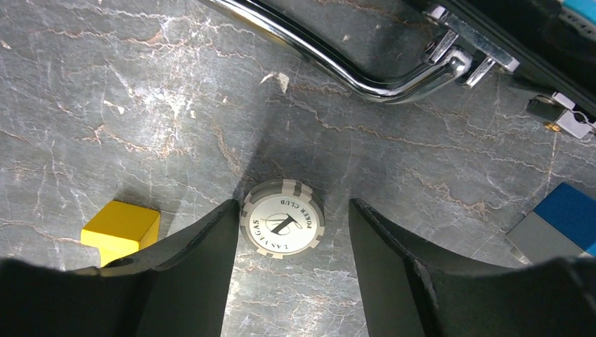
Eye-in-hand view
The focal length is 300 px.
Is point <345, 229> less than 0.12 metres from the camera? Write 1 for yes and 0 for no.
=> 0
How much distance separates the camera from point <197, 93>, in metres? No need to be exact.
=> 0.13 metres.
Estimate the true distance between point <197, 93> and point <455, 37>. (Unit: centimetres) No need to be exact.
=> 10 centimetres.
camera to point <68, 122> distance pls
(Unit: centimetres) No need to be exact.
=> 13 centimetres.
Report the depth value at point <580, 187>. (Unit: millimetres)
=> 149 millimetres.
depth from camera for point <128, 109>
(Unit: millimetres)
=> 132 millimetres.
